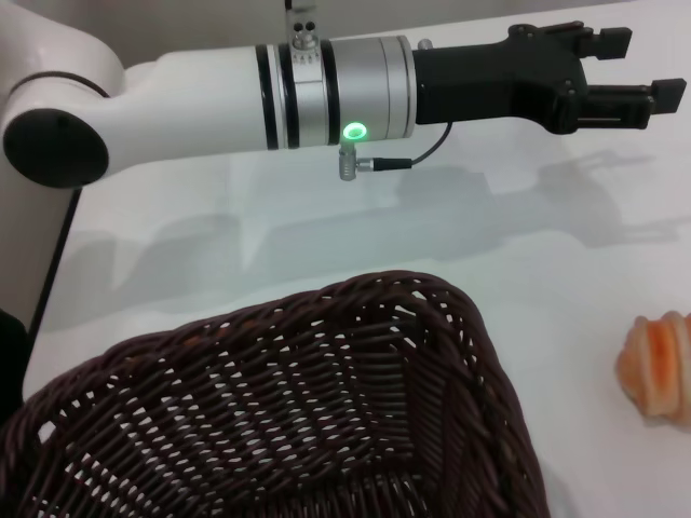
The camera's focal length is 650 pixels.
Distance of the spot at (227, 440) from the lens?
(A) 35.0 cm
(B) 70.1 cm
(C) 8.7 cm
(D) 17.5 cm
(A) 35.0 cm
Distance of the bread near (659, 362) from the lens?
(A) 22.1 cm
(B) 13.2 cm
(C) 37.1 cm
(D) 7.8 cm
(C) 37.1 cm
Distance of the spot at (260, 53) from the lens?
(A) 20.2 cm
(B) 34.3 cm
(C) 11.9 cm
(B) 34.3 cm
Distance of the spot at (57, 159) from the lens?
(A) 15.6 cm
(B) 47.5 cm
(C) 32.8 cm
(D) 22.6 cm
(C) 32.8 cm
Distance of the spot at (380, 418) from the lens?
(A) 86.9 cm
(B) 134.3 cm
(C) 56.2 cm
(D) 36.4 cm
(D) 36.4 cm
